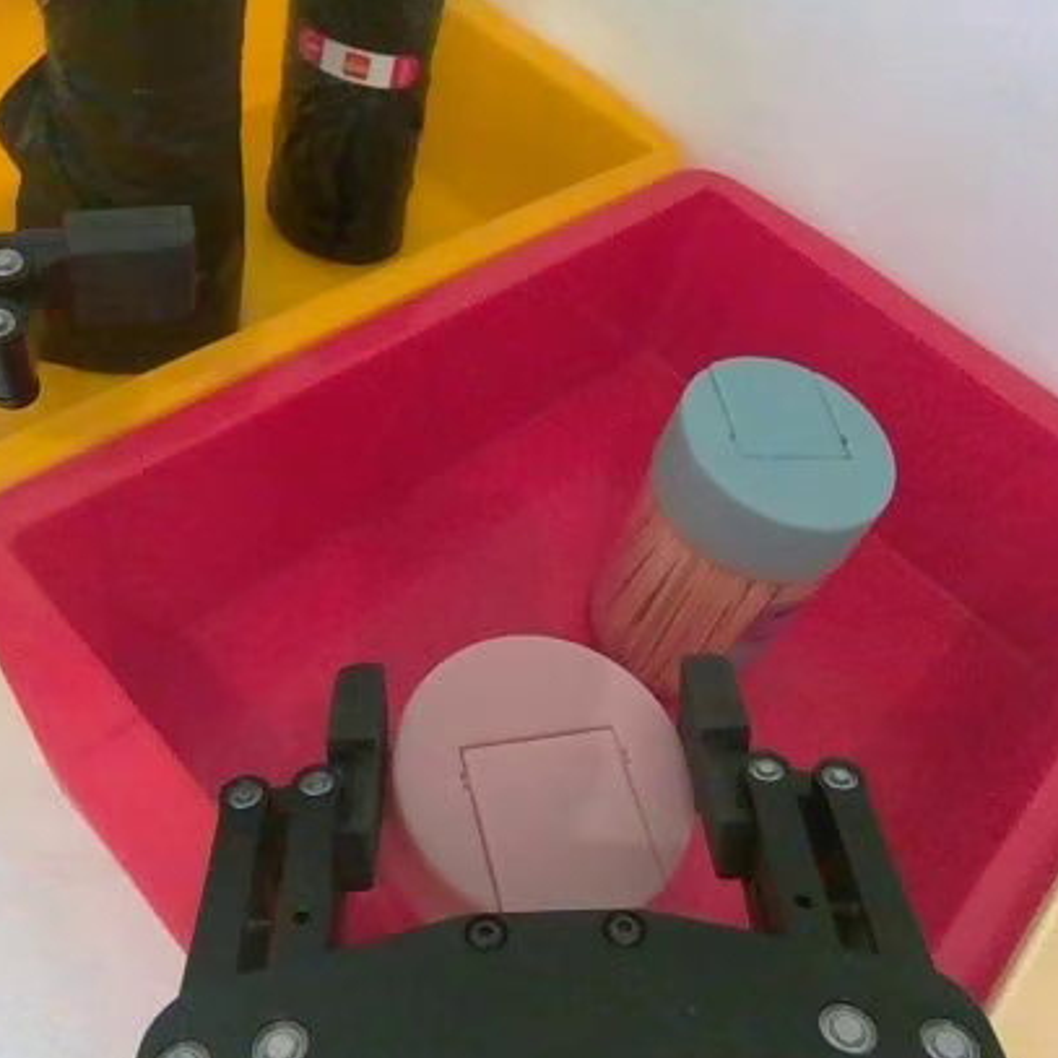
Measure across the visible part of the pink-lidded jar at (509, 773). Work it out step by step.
Real size ≈ 4.2 cm
Edge pixels: (393, 773), (684, 773)
Size in pixels = 684 - 393 = 291 px
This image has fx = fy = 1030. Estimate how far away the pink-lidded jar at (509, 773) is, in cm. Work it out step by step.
Distance = focal length * real size / size in pixels = 1030 * 4.2 / 291 = 14.9 cm
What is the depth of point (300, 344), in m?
0.226
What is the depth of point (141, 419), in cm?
20.5
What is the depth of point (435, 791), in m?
0.145
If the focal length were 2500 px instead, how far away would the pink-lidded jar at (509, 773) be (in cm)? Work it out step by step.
Distance = focal length * real size / size in pixels = 2500 * 4.2 / 291 = 36.1 cm
